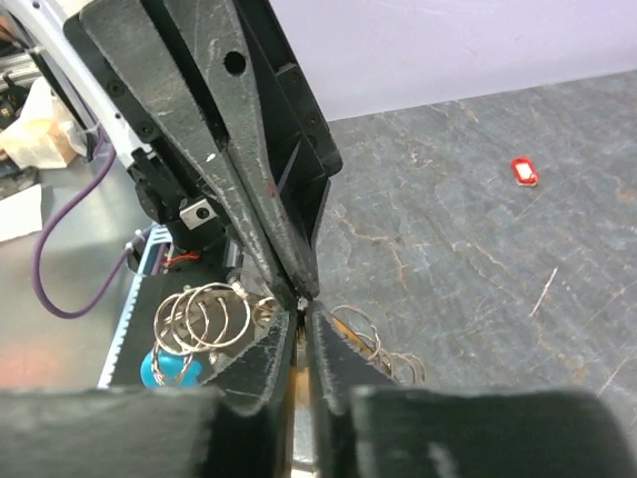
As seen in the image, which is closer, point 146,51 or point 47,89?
point 146,51

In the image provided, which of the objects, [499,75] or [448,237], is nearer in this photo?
[448,237]

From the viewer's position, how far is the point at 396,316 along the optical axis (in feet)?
1.397

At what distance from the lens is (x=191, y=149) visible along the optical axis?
0.467 ft

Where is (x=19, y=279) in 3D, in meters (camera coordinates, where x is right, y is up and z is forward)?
(-0.399, -0.054, 0.564)

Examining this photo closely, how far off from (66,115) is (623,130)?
84.2cm

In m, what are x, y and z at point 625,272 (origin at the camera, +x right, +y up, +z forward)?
(0.292, -0.032, 0.416)

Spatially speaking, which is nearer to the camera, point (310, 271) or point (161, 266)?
point (310, 271)

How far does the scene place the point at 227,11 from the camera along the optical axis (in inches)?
5.70

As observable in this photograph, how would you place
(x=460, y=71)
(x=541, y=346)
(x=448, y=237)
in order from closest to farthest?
1. (x=541, y=346)
2. (x=448, y=237)
3. (x=460, y=71)

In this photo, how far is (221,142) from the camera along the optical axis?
0.144 metres

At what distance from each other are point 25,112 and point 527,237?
2.600 ft

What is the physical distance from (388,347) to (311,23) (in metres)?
0.507

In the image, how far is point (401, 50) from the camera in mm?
698

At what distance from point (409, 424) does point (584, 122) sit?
2.206 feet

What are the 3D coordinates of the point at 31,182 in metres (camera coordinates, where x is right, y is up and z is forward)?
(-0.482, 0.094, 0.715)

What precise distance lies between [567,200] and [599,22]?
372mm

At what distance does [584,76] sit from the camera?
72.3 centimetres

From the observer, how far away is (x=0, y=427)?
32 mm

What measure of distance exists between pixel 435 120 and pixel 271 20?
0.519 metres

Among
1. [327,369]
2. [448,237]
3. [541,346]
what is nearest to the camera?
[327,369]

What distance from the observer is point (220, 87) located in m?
0.145

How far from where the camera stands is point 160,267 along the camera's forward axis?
21.00 inches
